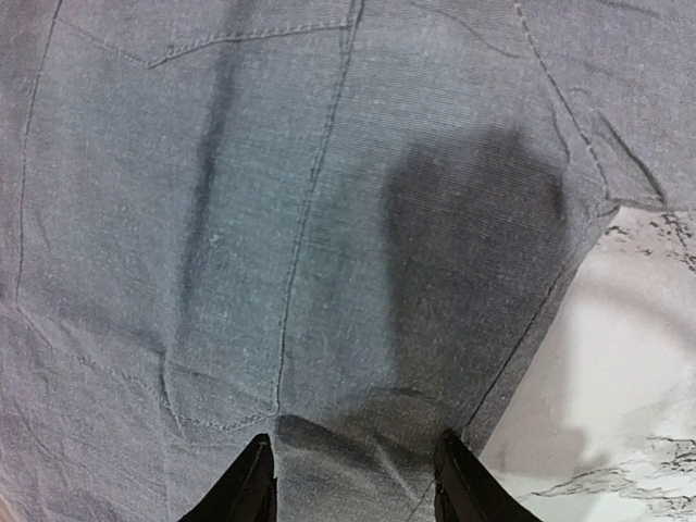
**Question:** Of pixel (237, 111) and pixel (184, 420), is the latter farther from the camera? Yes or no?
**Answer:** yes

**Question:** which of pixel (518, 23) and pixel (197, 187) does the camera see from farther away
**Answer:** pixel (197, 187)

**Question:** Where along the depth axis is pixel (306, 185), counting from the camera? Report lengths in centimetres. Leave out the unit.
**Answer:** 8.3

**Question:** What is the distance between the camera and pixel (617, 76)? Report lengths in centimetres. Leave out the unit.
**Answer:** 6.5

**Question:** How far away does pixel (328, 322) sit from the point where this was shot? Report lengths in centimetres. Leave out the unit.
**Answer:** 8.9

